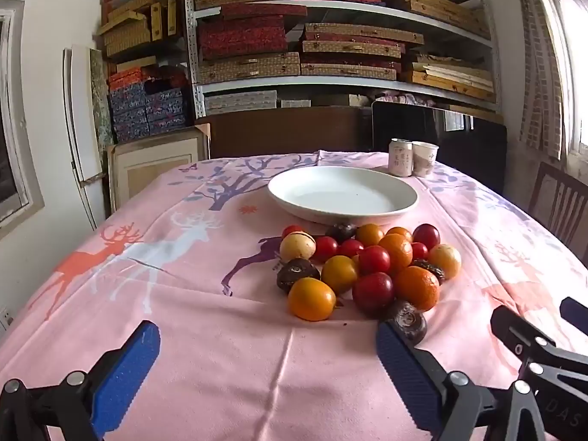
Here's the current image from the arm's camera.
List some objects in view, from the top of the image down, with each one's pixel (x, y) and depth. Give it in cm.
blue patterned box: [173, 107], 131.4 cm
blue patterned box: [138, 115], 133.4 cm
paper cup: [424, 154], 53.6 cm
white plate: [328, 195], 46.6 cm
orange fruit: [369, 234], 29.2 cm
red tomato: [427, 234], 28.1 cm
red tomato: [327, 247], 28.9 cm
red tomato: [350, 248], 28.5 cm
orange fruit: [399, 249], 24.3 cm
red tomato: [420, 250], 26.0 cm
orange fruit: [446, 257], 24.2 cm
red tomato: [373, 259], 23.1 cm
orange fruit: [340, 272], 23.7 cm
orange fruit: [416, 285], 20.0 cm
red tomato: [371, 293], 20.9 cm
orange fruit: [310, 299], 21.2 cm

